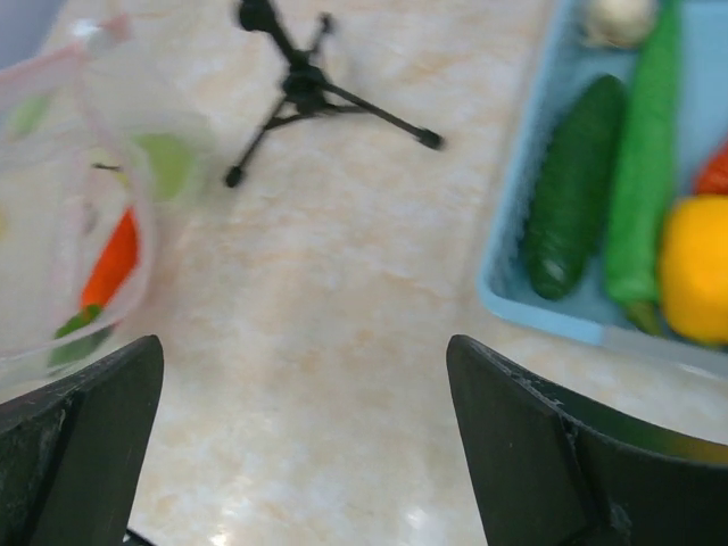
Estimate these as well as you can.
Is the spot at (519, 386) farther from the camera than the spot at (714, 134), or is it the other way around?
the spot at (714, 134)
In this photo, does the spot at (386, 382) lie less than 20 centimetres from the point the shot was taken from?
nope
i need the depth for the spot at (654, 34)
36.7 centimetres
closer to camera: the spot at (213, 185) or the spot at (216, 490)?
the spot at (216, 490)
How far does the spot at (67, 470) lie from the point of view of this shot?
8.5 centimetres
What distance separates the spot at (519, 386) from the spot at (213, 185)?
42.3 centimetres
how far is it the spot at (714, 134) to the spot at (654, 34)
8.3 centimetres
